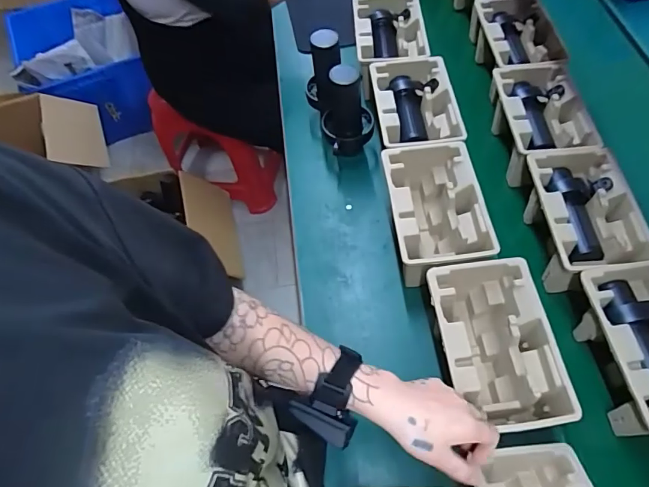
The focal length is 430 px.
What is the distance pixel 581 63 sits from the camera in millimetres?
1379

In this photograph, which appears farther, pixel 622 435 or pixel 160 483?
pixel 622 435

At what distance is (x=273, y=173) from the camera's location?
5.863ft

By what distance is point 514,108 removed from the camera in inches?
30.58

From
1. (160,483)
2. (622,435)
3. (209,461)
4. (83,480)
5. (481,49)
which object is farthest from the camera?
(481,49)

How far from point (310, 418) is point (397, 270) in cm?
34.9

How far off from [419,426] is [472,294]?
31.1 cm

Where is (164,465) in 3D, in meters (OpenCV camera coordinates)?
(-0.074, 0.105, 0.205)

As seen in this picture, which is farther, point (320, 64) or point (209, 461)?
point (320, 64)

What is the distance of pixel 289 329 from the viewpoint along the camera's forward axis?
0.41m

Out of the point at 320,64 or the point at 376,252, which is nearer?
the point at 376,252

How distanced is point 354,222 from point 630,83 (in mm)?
1100

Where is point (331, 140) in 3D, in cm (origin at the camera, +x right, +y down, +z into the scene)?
(1.8, -19.4, 81.9)

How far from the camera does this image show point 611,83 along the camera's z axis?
1302 mm

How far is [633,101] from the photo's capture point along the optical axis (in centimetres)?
126.0

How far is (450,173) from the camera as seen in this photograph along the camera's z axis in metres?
0.72

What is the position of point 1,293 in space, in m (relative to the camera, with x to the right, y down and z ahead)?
(-0.130, 0.021, 0.185)

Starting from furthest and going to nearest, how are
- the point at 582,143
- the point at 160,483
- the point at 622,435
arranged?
the point at 582,143, the point at 622,435, the point at 160,483

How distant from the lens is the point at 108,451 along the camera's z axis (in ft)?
0.61

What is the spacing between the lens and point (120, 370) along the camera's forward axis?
0.671ft

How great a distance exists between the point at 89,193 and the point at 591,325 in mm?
654

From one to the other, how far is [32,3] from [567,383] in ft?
9.13

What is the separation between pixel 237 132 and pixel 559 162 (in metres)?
0.92
